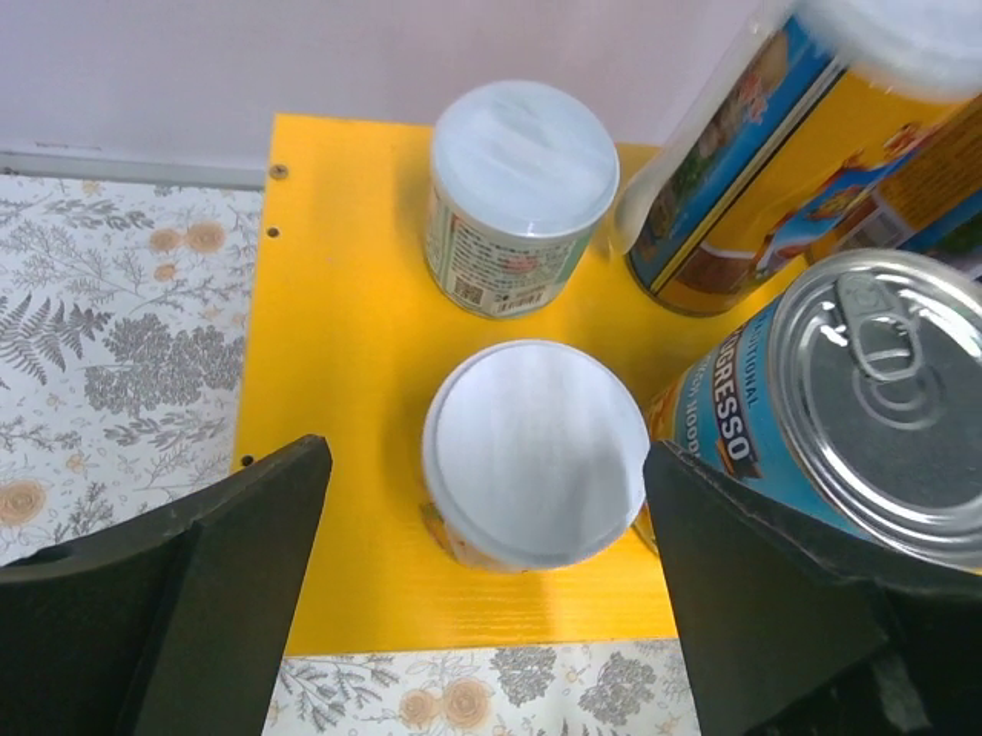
Input: If the small can at x=837, y=405 were nudged toward the picture's centre line, which way would it travel, left or right?
Output: Left
Input: To fix the centring error on the small can at x=837, y=405, should the camera be rotated left or right?
Output: Right
Input: Taking image rows numbered from the top, is the row of the small can at x=837, y=405 minus the row of the white-lidded can at x=523, y=160 negative or positive?
Output: Positive
